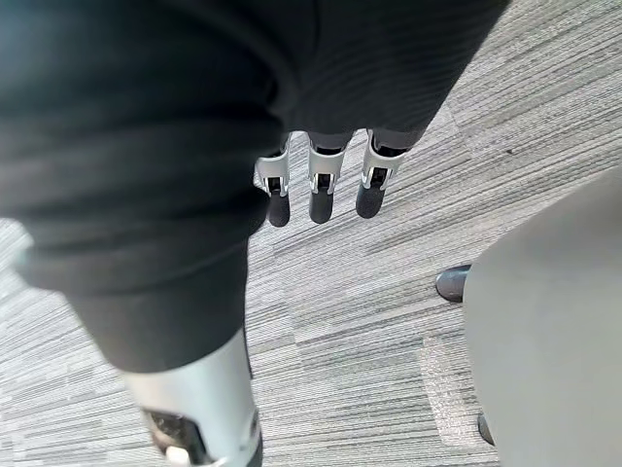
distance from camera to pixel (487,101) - 53.2 cm
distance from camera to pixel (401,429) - 55.9 cm
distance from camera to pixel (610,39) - 46.0 cm
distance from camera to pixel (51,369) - 105.1 cm
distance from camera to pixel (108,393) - 89.7 cm
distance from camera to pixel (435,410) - 53.9 cm
